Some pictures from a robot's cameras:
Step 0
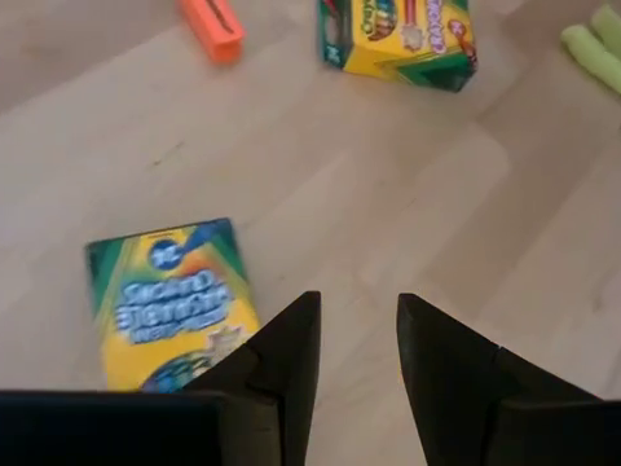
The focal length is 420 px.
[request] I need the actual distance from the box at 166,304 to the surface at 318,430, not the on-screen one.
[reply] 10.6 cm
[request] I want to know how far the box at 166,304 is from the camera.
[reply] 20.2 cm
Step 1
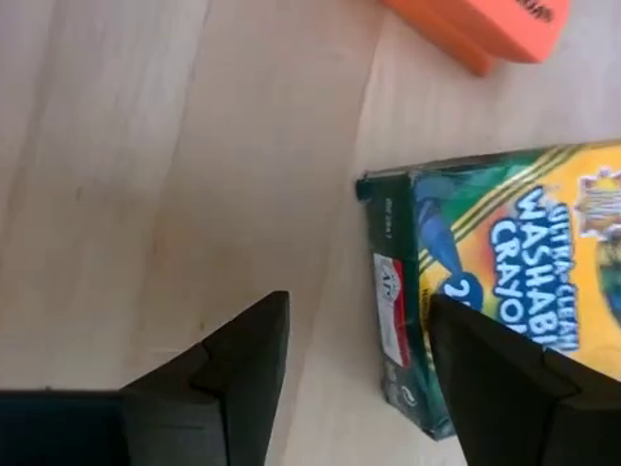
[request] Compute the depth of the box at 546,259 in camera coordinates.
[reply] 11.5 cm
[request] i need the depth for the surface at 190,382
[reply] 6.0 cm
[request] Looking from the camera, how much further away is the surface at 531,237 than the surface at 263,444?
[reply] 3.1 cm
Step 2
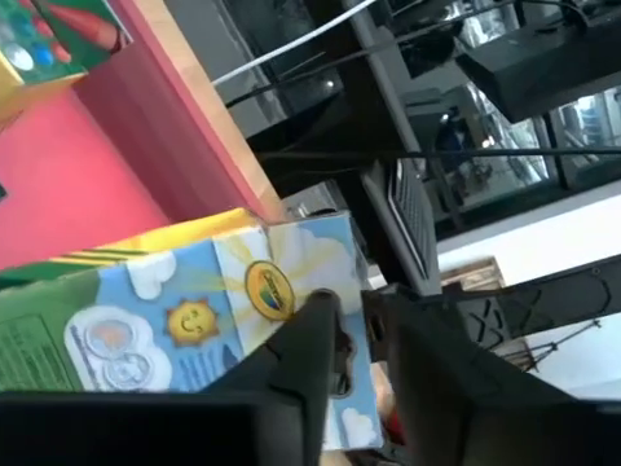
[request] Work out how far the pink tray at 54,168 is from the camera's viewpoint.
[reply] 22.8 cm
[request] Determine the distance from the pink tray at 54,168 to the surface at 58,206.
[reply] 2.2 cm
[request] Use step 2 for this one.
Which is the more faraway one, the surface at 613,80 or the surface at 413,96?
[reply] the surface at 413,96
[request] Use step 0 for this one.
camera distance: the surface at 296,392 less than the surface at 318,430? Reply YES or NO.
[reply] YES
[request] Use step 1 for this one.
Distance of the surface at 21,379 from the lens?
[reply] 10.0 cm
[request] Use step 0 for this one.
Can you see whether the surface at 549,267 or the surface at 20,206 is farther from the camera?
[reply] the surface at 549,267
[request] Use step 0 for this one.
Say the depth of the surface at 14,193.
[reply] 22.8 cm
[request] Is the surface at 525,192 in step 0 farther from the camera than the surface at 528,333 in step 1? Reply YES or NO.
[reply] YES
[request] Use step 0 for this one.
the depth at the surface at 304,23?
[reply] 31.5 cm
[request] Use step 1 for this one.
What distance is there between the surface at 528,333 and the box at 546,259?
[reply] 2.1 cm
